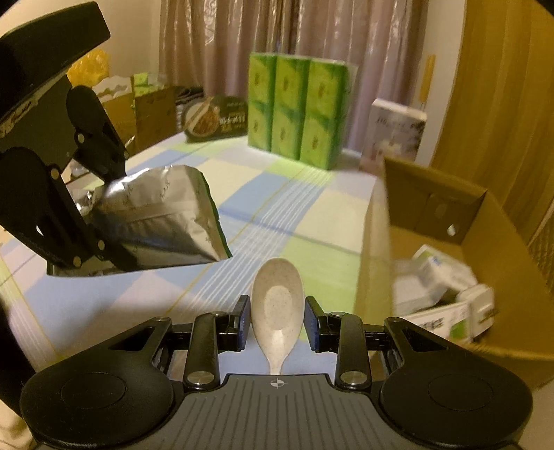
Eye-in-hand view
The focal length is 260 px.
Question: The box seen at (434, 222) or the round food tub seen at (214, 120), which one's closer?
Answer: the box

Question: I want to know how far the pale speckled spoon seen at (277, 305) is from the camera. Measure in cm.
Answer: about 14.0 cm

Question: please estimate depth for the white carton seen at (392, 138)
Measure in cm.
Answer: about 54.2 cm

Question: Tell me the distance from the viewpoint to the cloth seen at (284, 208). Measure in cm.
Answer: about 45.9 cm

